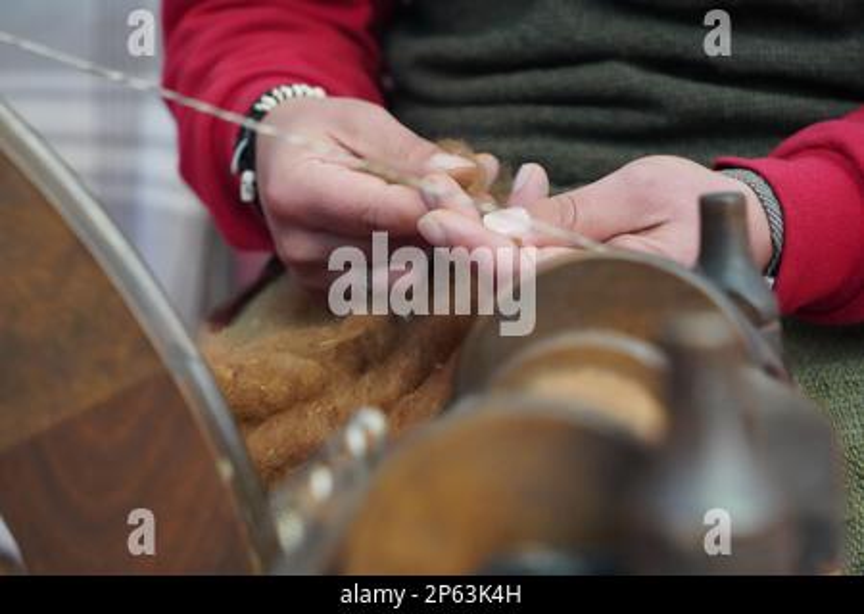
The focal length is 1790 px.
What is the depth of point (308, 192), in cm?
73.8
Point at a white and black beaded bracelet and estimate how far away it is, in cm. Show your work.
Position in the image: (248, 137)
Opposite edges: (240, 200), (296, 83)
Span in the image = √((296 − 240)² + (200 − 83)²) = 130 px
Real span ≈ 6.0 cm
Distance = focal length × real span ÷ span in the image = 1790 × 6.0 ÷ 130 = 82.6 cm
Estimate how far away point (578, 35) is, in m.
0.810
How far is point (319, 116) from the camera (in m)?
0.768
